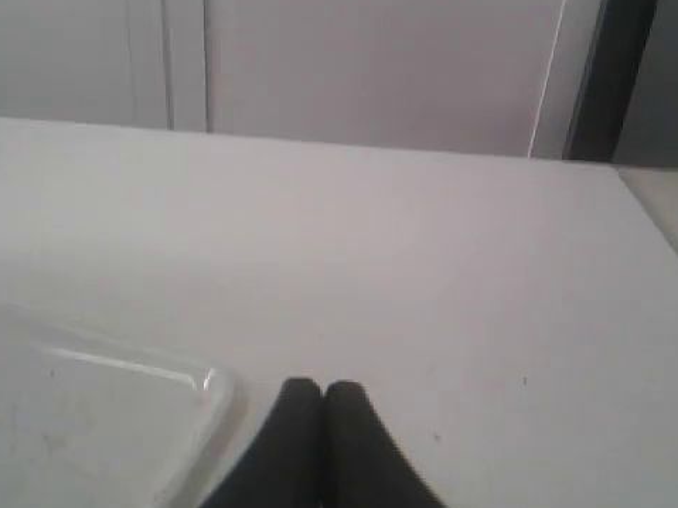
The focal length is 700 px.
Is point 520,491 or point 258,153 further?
point 258,153

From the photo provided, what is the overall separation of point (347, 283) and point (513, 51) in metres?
0.538

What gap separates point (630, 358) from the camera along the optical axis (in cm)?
45.3

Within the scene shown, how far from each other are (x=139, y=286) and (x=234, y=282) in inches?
2.55

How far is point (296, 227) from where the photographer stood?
0.570 m

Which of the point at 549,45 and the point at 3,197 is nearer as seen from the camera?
the point at 3,197

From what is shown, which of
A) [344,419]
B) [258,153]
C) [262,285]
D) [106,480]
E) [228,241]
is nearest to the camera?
[344,419]

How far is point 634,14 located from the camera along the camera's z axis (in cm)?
90.3

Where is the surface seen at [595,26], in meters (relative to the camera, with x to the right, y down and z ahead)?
(0.325, -0.290, 0.899)

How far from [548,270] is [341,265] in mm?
159

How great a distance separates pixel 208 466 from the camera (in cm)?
34.8

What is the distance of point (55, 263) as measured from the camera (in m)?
0.495

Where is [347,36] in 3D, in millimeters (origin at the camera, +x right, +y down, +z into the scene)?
(11, -284, 908)

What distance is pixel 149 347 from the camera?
0.419 m

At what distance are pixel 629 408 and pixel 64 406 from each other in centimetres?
31.7

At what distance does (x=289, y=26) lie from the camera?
2.975 feet

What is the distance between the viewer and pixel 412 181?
0.668 m

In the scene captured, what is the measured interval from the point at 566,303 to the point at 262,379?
23.1 centimetres

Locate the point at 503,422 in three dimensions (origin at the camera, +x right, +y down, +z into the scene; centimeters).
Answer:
(9.1, 9.4, 39.2)

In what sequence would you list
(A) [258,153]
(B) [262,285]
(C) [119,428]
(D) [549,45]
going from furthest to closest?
(D) [549,45] → (A) [258,153] → (B) [262,285] → (C) [119,428]

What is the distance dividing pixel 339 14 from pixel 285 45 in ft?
0.266

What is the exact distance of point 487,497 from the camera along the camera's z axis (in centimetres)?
34.6

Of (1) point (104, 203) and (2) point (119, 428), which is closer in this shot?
(2) point (119, 428)
